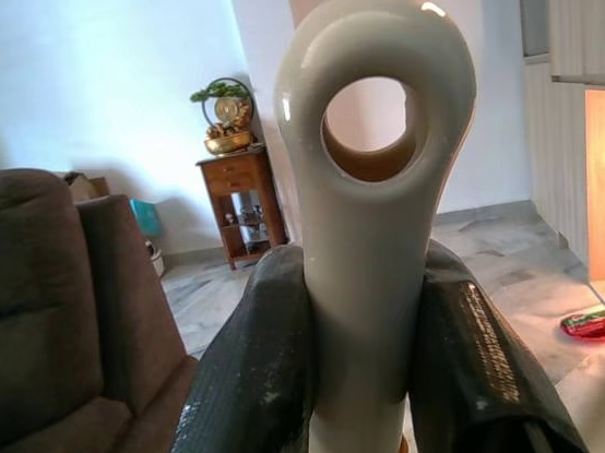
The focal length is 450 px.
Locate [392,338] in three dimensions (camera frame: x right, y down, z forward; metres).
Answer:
(0.015, 0.019, 0.073)

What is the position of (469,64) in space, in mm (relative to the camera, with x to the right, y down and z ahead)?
(24, -23, 62)

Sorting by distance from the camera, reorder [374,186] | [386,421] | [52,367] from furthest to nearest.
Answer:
1. [52,367]
2. [386,421]
3. [374,186]

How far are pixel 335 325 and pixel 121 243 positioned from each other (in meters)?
0.891

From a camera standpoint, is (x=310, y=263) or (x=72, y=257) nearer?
(x=310, y=263)

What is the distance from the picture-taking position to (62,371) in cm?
77.7

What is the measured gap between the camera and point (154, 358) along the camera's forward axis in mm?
904

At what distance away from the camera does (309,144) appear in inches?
2.46

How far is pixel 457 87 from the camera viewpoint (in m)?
0.061

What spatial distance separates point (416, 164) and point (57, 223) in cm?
86.1

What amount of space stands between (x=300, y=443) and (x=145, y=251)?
0.949m

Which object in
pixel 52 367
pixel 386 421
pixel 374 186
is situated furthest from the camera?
pixel 52 367

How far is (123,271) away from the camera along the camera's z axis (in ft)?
2.882

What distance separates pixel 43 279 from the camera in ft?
2.559

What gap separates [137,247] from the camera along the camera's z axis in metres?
0.920

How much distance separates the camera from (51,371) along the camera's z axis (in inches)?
30.39

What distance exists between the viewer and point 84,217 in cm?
86.7

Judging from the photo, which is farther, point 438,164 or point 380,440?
point 380,440

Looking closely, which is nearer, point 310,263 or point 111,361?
point 310,263

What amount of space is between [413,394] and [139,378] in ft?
2.918

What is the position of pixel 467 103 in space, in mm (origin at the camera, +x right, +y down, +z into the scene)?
(24, -18, 64)

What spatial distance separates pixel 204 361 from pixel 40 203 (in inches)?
33.38
